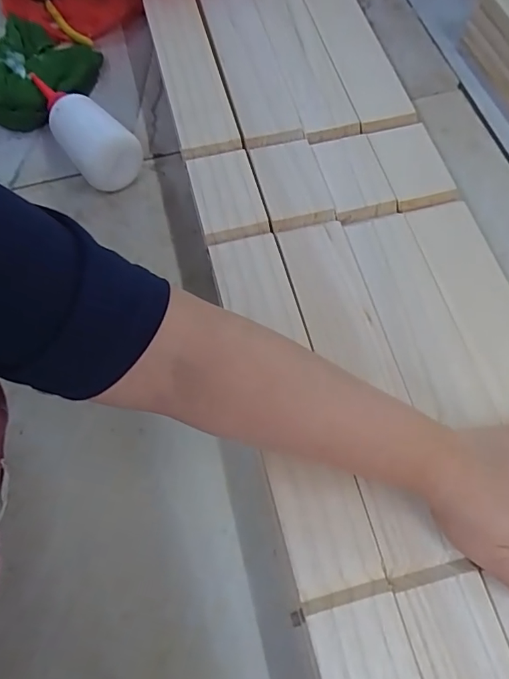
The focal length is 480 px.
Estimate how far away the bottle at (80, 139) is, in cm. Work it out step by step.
Edges: (29, 74), (134, 180)
Real span ≈ 15.4 cm
Span in the image = √((134 - 29)² + (180 - 74)²) = 149 px
Depth = focal length × real span / span in the image = 480 × 15.4 / 149 = 49.6 cm
